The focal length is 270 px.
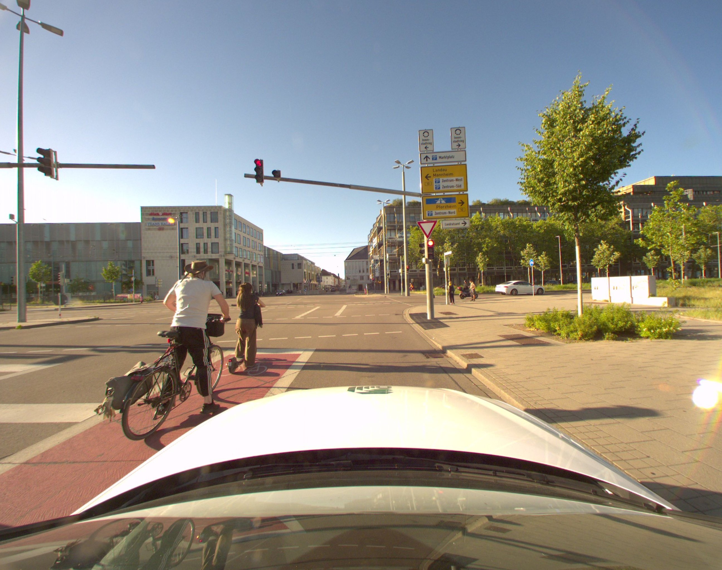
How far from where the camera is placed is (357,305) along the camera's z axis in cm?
1988

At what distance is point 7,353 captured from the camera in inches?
254

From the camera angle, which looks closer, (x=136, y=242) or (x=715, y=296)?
(x=715, y=296)

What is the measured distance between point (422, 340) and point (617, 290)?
14510 millimetres

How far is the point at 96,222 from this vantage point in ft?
196

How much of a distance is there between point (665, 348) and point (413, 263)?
6294 centimetres

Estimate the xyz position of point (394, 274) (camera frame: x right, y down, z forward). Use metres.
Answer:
(6.98, -2.03, 65.80)

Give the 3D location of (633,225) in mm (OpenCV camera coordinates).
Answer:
(67388, -14375, 68195)

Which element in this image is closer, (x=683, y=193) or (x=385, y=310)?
(x=385, y=310)

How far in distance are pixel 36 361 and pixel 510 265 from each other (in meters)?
78.2

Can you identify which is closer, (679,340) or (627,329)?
(679,340)

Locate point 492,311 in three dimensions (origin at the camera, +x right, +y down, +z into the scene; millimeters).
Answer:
(6084, 1308, 12989)

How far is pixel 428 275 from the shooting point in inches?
2613

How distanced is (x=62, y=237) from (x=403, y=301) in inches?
3120

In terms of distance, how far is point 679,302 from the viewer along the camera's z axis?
12.5 meters

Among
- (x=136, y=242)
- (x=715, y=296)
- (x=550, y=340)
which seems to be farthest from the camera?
(x=136, y=242)

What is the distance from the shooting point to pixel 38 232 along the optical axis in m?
58.6

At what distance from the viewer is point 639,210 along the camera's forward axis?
70030mm

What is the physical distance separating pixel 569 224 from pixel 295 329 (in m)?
8.79

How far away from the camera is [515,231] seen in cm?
5687

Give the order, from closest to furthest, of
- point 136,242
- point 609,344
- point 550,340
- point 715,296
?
point 609,344, point 550,340, point 715,296, point 136,242

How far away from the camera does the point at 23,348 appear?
6.87m

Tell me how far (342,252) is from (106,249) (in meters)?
60.1
